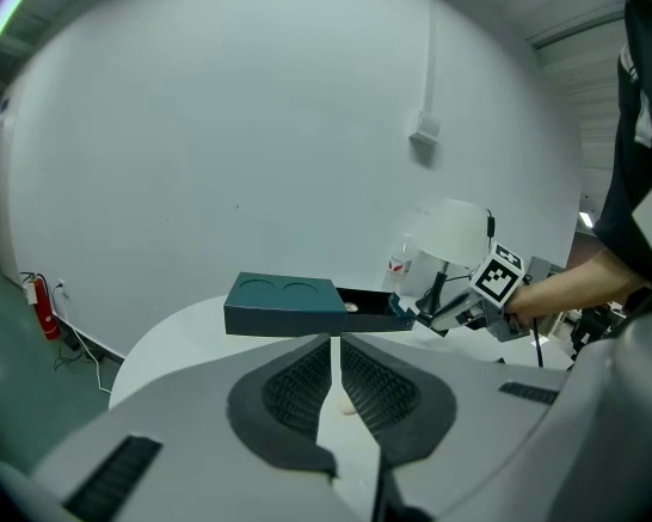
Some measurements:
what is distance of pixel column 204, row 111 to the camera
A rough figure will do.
It's about 0.38 m away.
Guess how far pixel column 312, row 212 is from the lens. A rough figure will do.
It's 0.52 m away.
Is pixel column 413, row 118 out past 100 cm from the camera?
no
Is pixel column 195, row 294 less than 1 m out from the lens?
yes
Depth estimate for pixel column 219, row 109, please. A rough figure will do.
Close to 0.38 m.
